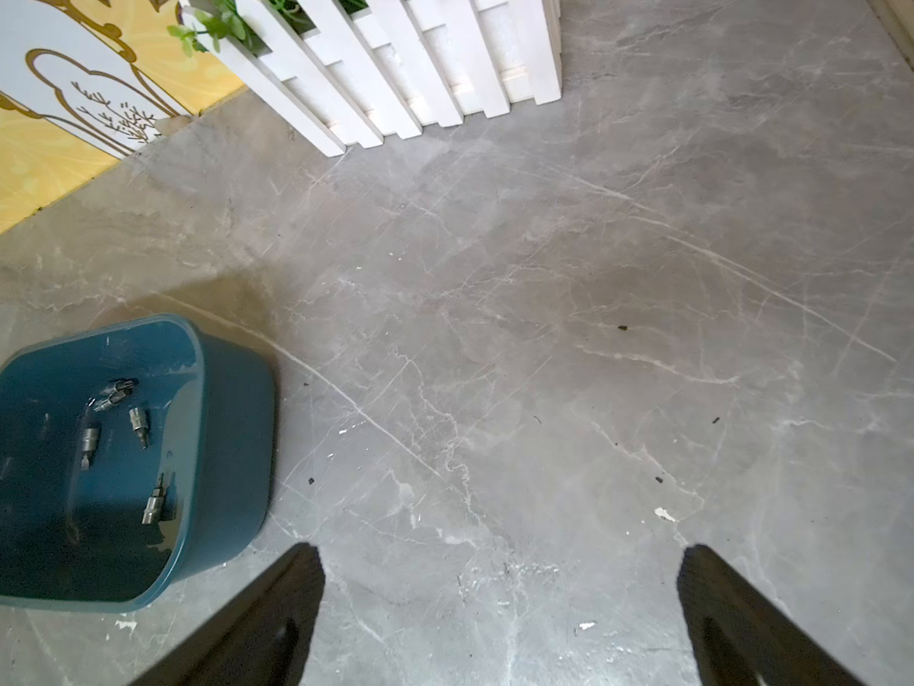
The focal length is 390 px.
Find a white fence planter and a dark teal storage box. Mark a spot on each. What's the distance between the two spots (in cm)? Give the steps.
White fence planter: at (396, 67), depth ≈ 25.9 cm
Dark teal storage box: at (53, 544), depth ≈ 32.1 cm
Gap in the image plane ≈ 44.5 cm
Depth gap = 32.1 − 25.9 = 6.2 cm
Distance = √(gap in the image plane² + depth gap²) = √(44.5² + 6.2²) = 44.9 cm
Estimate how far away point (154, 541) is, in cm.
30.1
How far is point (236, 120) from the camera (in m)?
0.388
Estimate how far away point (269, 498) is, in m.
0.279
